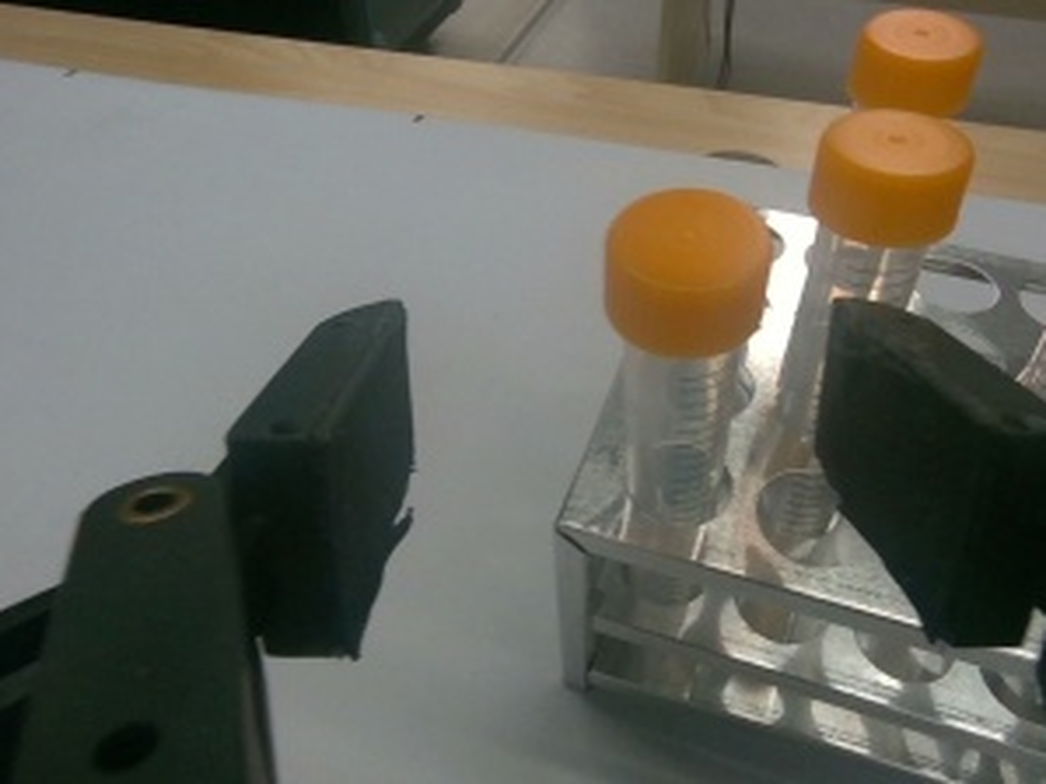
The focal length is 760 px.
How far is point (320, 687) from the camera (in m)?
0.18
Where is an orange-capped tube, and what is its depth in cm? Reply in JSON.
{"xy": [690, 250], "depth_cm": 9.2}
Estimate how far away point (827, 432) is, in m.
0.10
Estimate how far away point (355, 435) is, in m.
0.08
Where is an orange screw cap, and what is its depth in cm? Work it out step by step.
Position in the image: (893, 159)
Edges: (815, 159), (961, 195)
Size in the image = √((961 − 815)² + (195 − 159)²) = 150 px
Real size ≈ 2.0 cm
Distance from the camera = focal length × real size / size in the image = 760 × 2.0 / 150 = 10.1 cm
